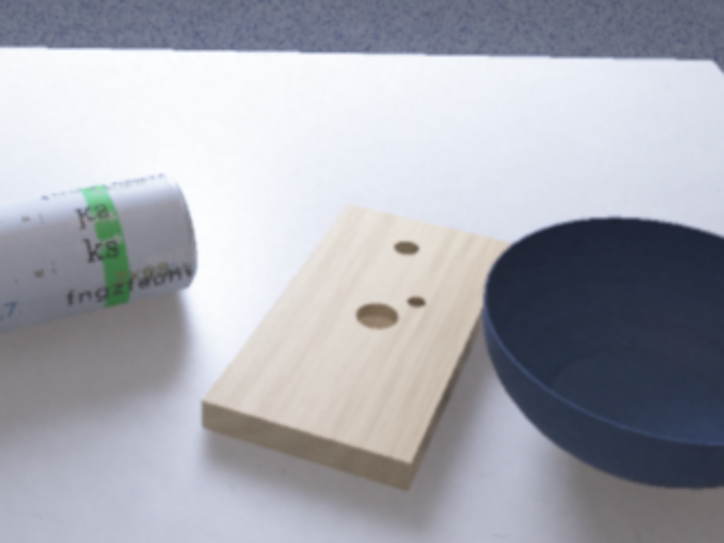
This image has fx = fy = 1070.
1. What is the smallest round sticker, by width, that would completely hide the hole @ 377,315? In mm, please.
23 mm
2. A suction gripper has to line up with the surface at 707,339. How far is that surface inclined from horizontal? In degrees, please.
43 degrees
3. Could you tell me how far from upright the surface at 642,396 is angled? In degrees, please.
90 degrees
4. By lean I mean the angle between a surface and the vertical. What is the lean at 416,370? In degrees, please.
90 degrees
